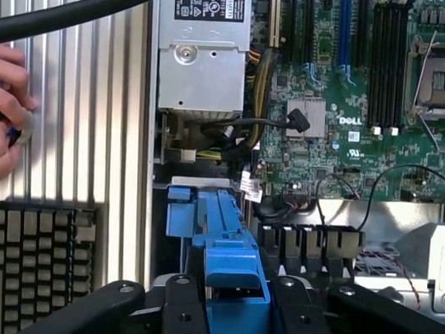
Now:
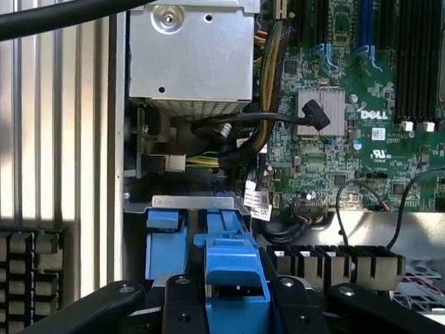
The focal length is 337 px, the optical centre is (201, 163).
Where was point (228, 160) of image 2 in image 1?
[228, 155]
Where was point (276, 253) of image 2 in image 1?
[264, 227]
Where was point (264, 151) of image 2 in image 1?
[257, 148]
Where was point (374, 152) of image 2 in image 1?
[350, 151]
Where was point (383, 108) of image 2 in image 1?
[358, 115]
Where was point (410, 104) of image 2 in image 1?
[380, 112]
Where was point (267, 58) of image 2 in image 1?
[259, 77]
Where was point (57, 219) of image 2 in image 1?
[90, 201]
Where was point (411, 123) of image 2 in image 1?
[379, 128]
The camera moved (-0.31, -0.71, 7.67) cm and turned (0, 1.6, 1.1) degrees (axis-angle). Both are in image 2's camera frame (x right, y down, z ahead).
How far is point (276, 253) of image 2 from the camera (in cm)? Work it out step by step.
Same point in image 1: (264, 227)
Lens distortion: small
With the camera's turn undone = (264, 227) rotated by (0, -1.6, -1.1) degrees = (256, 226)
Disparity in y = 226 - 253 = -27 px
Pixels from centre = 226 - 163 = 63 px
Depth = (focal length × move down - pixels from centre × move ahead) / disparity = (337 × (-0.71) - 63 × 7.67) / (-27) = (-239.27 - 483.21) / (-27) = -722.48 / (-27) = 26.8 cm
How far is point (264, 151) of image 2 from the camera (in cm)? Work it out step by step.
Same point in image 1: (257, 148)
Lens distortion: small
With the camera's turn undone = (257, 148) rotated by (0, -1.6, -1.1) degrees = (247, 147)
Disparity in x = 247 - 264 = -17 px
Pixels from centre = 247 - 201 = 46 px
Depth = (focal length × move right - pixels from centre × move ahead) / disparity = (337 × (-0.31) - 46 × 7.67) / (-17) = (-104.47 - 352.82) / (-17) = -457.29 / (-17) = 26.9 cm
